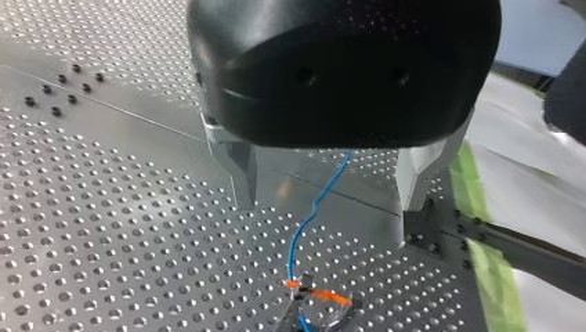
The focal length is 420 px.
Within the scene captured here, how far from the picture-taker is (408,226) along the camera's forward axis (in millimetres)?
513

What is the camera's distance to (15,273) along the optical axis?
32.4cm

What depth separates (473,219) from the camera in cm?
57.3

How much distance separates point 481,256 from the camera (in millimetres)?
517

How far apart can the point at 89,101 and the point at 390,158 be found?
1.335 feet

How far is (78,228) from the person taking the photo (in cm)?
37.0

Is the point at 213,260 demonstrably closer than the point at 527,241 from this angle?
Yes

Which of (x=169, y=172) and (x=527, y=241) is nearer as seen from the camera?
(x=169, y=172)

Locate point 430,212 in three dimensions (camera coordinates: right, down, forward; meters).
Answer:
(0.173, 0.043, 0.549)

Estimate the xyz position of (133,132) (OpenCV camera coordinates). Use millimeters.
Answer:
(-189, -54, 484)

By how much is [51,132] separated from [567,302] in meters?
0.619

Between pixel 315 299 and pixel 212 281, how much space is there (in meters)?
0.098

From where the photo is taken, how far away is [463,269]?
49.4 centimetres

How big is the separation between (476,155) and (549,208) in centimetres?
13.7

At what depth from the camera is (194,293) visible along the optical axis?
360mm

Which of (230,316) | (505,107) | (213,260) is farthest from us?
(505,107)

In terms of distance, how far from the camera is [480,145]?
748 millimetres

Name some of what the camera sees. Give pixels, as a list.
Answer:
- orange-tabbed clip (337, 299)
